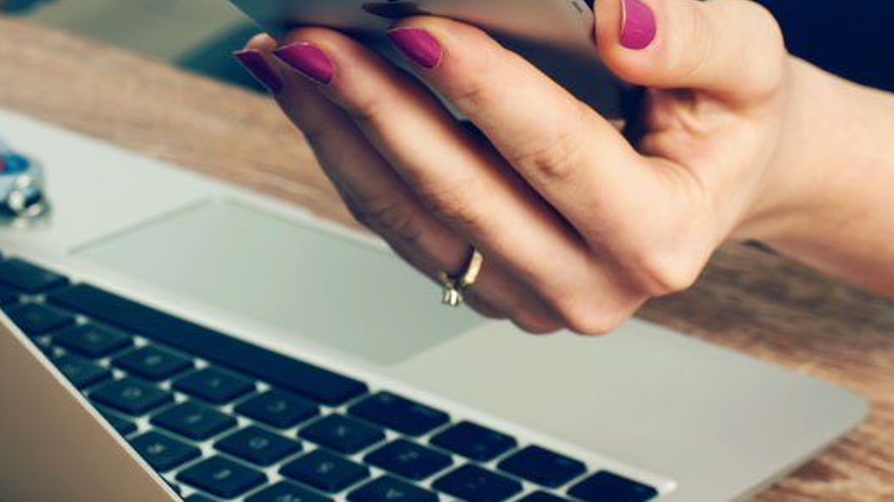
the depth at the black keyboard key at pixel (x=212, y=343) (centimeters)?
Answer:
46.9 centimeters
